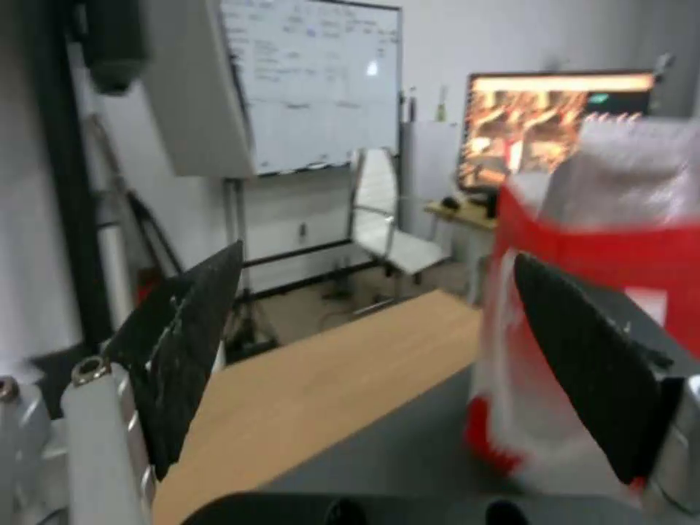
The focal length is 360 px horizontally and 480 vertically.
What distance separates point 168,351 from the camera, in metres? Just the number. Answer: 0.083
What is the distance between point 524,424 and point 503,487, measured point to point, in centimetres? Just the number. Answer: 17.2
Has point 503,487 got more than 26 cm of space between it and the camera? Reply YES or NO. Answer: YES.
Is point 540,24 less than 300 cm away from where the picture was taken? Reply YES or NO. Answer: NO.
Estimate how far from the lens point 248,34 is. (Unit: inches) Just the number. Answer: 95.9
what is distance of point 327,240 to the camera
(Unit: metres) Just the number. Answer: 3.316
